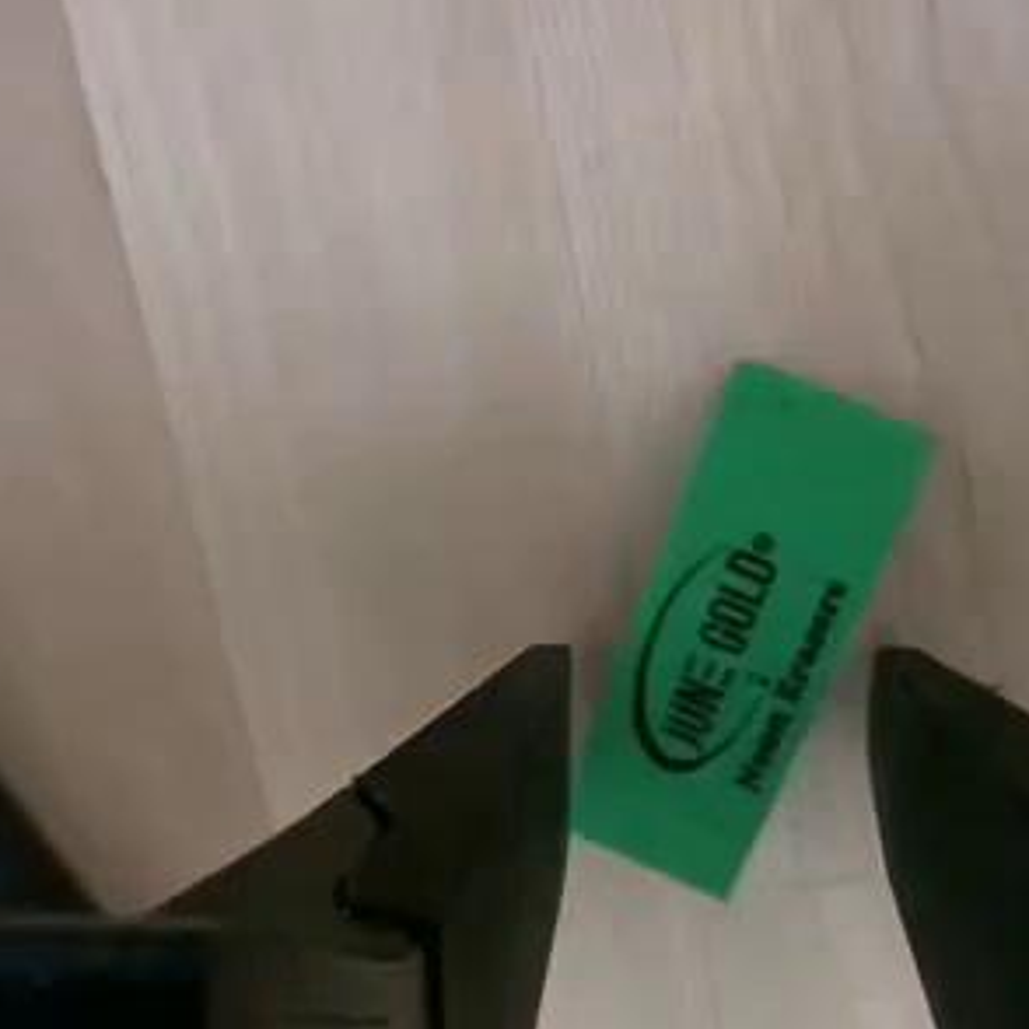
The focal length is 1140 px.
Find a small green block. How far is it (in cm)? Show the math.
Position in the image: (754, 631)
Opposite edges: (654, 865), (839, 392)
Apparent size = √((839 − 654)² + (865 − 392)²) = 508 px
Real size ≈ 4.6 cm
Depth = focal length × real size ÷ apparent size = 1140 × 4.6 ÷ 508 = 10.3 cm
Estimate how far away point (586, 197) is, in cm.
10.0
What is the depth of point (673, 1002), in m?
0.113
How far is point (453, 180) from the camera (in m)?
0.102
